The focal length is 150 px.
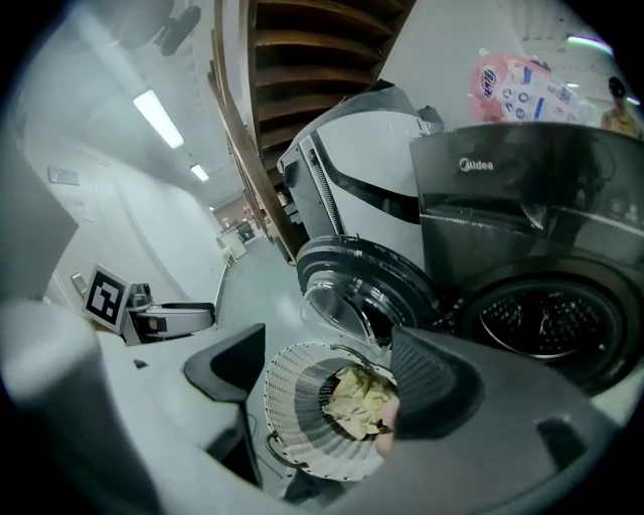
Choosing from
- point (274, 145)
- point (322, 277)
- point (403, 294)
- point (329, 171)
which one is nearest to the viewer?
point (403, 294)

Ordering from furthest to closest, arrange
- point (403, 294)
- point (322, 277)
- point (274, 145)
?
1. point (274, 145)
2. point (322, 277)
3. point (403, 294)

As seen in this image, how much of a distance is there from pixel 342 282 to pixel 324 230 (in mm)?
429

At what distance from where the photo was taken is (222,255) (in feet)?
10.561

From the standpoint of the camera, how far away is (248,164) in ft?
3.667

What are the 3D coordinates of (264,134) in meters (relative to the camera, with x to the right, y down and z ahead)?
(-0.560, -1.056, 1.064)

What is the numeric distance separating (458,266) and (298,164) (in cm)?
65.5

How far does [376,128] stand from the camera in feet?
1.162

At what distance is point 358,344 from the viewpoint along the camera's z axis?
32.6 centimetres

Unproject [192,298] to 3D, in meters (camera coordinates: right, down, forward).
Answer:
(-1.442, 0.464, 1.267)

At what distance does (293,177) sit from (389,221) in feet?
1.592

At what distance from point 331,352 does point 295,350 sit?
4.97 inches

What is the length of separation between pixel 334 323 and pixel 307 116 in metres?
1.684

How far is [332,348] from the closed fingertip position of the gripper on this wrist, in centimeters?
36.2

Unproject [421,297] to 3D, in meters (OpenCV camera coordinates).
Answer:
(0.182, 0.084, 0.265)

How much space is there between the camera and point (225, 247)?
11.003ft

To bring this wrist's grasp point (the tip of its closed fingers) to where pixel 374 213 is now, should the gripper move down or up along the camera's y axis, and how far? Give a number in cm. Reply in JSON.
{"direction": "up", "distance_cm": 19.4}

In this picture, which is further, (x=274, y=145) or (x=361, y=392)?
(x=274, y=145)

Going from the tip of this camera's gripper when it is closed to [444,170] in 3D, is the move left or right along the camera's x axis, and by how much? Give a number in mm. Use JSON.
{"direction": "right", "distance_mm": 176}

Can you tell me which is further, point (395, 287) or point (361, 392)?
point (361, 392)

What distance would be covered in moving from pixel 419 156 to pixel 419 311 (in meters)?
0.297

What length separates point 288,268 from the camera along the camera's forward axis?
6.362 ft

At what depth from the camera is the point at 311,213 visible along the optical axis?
2.399 ft

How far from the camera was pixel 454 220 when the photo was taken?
0.196 metres

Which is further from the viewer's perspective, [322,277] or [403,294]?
[322,277]

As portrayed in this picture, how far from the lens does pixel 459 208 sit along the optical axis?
0.594 feet

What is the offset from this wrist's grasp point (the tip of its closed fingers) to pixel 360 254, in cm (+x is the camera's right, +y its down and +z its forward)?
(7.2, -5.3, 19.0)
